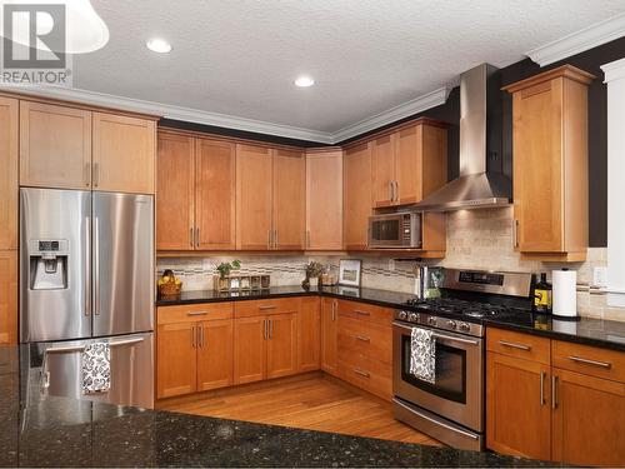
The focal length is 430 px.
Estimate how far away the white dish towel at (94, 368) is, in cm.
318.6
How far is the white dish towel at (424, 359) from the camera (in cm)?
305.3
